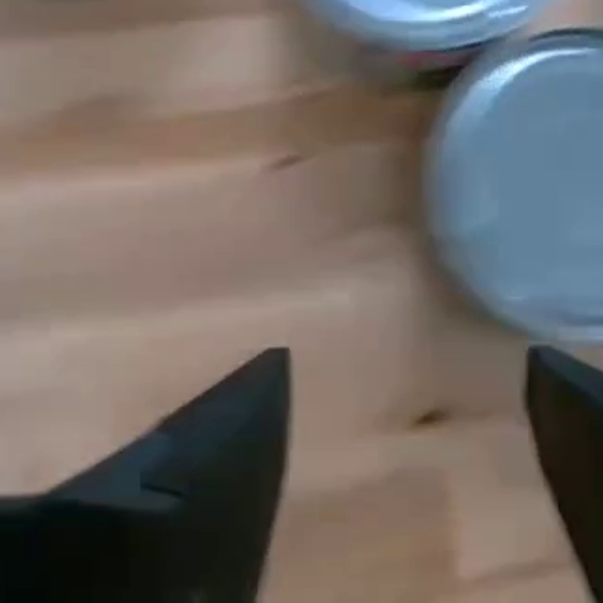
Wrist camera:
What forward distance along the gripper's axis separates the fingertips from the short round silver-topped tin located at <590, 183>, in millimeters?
In the pointing direction, the distance still to close between the jaws and the short round silver-topped tin located at <590, 183> is 64 mm.
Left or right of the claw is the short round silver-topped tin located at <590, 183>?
In the photo, the short round silver-topped tin located at <590, 183> is found to the right of the gripper.
